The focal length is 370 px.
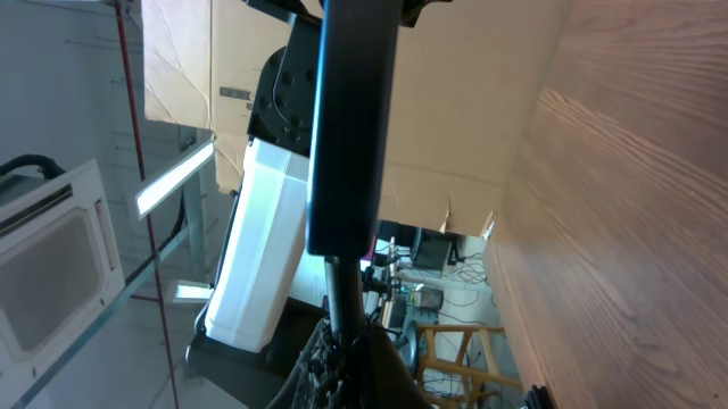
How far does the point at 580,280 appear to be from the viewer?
505mm

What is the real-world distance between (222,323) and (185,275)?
4846 mm

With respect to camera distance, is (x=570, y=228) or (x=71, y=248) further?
(x=71, y=248)

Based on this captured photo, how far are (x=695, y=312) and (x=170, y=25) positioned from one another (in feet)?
3.010

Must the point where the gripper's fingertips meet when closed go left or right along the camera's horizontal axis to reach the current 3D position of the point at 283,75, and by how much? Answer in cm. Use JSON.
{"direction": "left", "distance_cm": 4.3}

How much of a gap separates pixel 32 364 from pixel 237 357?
2.469m

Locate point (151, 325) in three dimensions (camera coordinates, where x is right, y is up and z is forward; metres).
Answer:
(-2.480, -1.460, 4.362)

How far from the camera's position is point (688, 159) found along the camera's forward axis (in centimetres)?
36.4

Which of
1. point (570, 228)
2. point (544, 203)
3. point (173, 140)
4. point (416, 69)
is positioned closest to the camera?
point (570, 228)

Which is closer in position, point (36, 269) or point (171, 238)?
point (36, 269)

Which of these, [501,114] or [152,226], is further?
[152,226]

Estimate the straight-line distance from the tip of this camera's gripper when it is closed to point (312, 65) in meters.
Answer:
0.154

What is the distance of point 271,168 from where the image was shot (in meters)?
0.238

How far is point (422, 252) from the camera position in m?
3.923

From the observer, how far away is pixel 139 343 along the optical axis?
165.62 inches

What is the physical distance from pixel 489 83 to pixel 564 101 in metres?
0.167

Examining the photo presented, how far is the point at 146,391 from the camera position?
443.5 cm

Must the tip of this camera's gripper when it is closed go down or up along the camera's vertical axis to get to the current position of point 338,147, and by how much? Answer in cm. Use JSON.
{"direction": "up", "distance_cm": 4.4}

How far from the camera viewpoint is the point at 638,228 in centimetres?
41.4

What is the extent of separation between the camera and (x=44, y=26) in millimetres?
2787

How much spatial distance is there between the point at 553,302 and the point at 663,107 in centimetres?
30.6

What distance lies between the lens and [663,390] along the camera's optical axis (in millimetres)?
348

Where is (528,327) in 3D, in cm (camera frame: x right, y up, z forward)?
(28.7, -21.4, 62.8)

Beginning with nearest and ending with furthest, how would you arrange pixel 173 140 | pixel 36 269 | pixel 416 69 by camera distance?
pixel 416 69 < pixel 36 269 < pixel 173 140

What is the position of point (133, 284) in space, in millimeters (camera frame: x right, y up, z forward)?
(-2107, -760, 3408)

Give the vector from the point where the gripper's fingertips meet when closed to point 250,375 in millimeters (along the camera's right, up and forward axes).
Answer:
(-89, -105, 203)

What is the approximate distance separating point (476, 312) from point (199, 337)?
11.658ft
